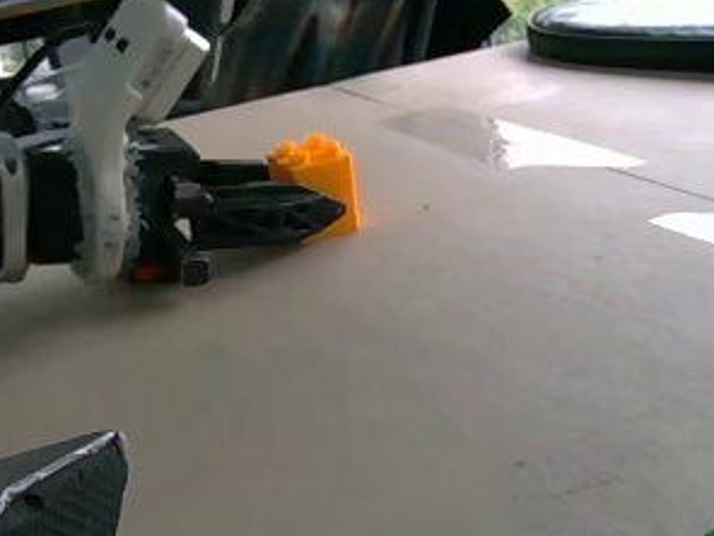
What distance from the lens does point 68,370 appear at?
37.6 centimetres

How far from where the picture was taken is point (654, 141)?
58.7 cm

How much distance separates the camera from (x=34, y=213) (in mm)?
398

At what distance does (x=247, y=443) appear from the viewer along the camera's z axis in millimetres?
309

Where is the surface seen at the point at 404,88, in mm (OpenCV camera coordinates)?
(39, -148, 811)

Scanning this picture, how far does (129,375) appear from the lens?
0.36 meters

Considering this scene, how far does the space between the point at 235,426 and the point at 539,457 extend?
10.2 cm

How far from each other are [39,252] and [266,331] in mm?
102

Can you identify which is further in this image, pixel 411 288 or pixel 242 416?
pixel 411 288

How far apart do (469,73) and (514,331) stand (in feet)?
1.69

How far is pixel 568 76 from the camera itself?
0.79 metres

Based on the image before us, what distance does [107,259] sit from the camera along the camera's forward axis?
406 mm

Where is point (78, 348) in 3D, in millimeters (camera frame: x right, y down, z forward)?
(-115, 34, 395)

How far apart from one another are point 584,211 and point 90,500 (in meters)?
0.42

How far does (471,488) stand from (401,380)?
0.07 metres

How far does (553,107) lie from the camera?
0.69 m

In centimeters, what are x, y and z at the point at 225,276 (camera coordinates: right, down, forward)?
(-6.2, 0.5, 45.4)

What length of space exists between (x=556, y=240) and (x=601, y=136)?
0.18 m

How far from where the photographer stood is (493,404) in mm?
313
